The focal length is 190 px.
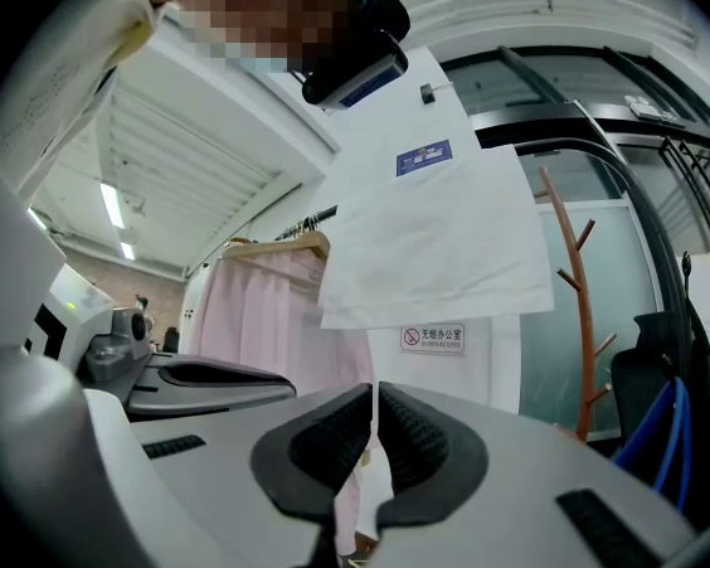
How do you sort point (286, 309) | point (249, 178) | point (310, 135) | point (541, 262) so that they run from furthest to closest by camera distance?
point (249, 178) > point (310, 135) > point (286, 309) > point (541, 262)

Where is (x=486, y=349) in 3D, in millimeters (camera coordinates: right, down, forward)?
(435, 219, 528)

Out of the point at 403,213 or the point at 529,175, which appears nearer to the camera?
the point at 403,213

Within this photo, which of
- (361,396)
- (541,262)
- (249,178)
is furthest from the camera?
(249,178)

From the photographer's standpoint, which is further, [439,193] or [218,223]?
[218,223]

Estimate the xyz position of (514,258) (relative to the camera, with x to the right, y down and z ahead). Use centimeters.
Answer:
(21.2, -3.6, 20.5)

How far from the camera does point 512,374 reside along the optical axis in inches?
17.48

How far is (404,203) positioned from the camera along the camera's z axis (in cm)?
34.7

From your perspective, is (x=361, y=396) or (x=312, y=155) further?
(x=312, y=155)

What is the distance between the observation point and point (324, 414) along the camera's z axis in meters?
0.070

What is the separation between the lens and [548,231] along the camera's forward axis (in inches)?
27.86

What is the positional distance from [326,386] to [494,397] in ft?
1.738

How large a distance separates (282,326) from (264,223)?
180.6 cm

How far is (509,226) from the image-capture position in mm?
218

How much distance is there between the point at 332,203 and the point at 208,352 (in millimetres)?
1135

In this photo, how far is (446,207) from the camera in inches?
11.37

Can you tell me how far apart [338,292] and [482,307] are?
0.848 ft

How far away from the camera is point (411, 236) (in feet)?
1.043

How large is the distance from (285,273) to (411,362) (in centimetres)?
55.8

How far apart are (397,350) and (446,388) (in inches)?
9.35

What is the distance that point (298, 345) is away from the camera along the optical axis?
417 mm

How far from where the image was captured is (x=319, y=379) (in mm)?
439

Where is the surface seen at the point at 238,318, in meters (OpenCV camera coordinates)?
(-0.219, 0.062, 0.330)
